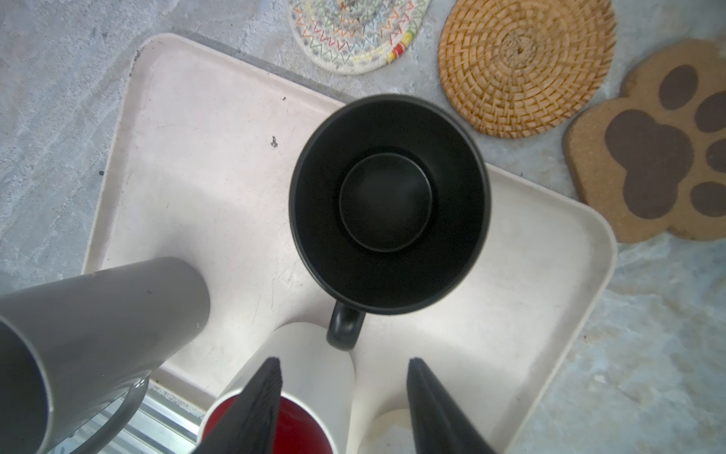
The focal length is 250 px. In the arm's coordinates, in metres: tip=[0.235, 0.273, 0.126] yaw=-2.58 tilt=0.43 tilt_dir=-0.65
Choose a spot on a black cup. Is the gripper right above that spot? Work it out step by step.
Black cup: pixel (388, 205)
Spot straight below the gripper: (350, 330)
Offset right in the picture: about 0.019 m
Offset up in the picture: about 0.059 m
Picture right, in the arm's axes = (cos(yaw), sin(yaw)) = (cos(-2.58), sin(-2.58)) = (-0.846, -0.533)
Picture up, in the arm's axes = (-sin(yaw), cos(yaw)) = (0.533, -0.846)
Move = offset right * picture right + offset up * picture up = 0.019 * (-0.846, -0.533) + 0.059 * (0.533, -0.846) = (0.015, -0.060) m
New position = tip + move = (0.235, 0.273) + (0.015, -0.060) = (0.250, 0.213) m
Length of the move = sqrt(0.015^2 + (-0.060)^2) = 0.062 m
Lined up (within 0.02 m)? 0.062 >= 0.02, so no
